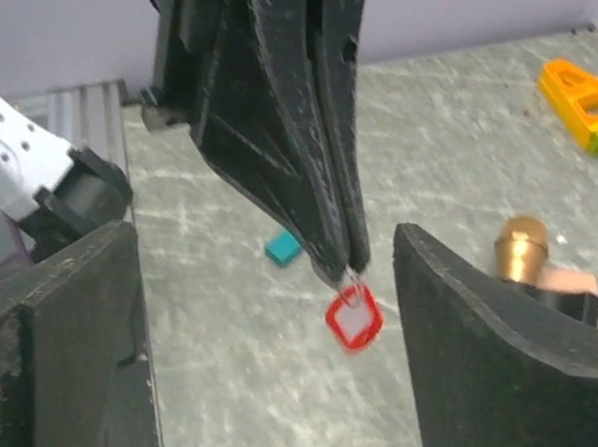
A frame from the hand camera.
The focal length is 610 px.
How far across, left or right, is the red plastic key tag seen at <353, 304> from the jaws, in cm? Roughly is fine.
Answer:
right 3 cm
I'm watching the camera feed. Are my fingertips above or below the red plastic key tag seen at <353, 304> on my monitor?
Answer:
above
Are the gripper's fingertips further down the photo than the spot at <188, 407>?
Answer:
no
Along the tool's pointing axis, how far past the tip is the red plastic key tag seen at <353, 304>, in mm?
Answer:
29 mm
